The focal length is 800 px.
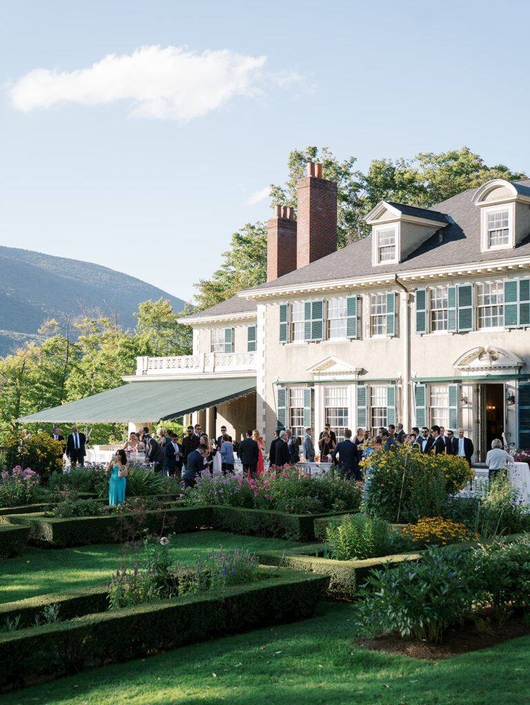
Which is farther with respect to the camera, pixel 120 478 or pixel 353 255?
pixel 353 255

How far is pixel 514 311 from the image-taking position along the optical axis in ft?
73.2

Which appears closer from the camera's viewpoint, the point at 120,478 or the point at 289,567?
the point at 289,567

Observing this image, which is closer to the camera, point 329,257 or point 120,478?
point 120,478

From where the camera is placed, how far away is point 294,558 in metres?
9.84

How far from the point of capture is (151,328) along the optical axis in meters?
53.8

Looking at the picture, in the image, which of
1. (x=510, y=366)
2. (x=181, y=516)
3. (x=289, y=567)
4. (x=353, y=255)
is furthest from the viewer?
(x=353, y=255)

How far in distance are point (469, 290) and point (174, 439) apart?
32.0 feet

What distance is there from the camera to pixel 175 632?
7.42m

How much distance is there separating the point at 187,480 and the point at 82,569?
5634 mm

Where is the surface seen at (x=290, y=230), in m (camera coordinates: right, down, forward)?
(1.05, -5.02, 32.78)

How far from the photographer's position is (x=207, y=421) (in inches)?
1353

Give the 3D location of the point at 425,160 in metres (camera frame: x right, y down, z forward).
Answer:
(9.41, -11.25, 46.84)

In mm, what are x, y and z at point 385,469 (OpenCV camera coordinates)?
(1850, 1792, 12258)

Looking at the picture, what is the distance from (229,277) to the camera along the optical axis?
169 ft

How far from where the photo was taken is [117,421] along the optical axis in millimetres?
29047

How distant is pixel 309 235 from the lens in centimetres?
3042

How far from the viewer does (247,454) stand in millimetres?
17781

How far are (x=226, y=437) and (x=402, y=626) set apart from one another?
13.5m

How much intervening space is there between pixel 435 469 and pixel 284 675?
6494 millimetres

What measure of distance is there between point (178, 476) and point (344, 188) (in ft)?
94.4

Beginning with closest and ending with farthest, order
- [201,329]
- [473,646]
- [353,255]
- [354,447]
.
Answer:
[473,646] < [354,447] < [353,255] < [201,329]

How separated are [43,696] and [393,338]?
66.5 ft
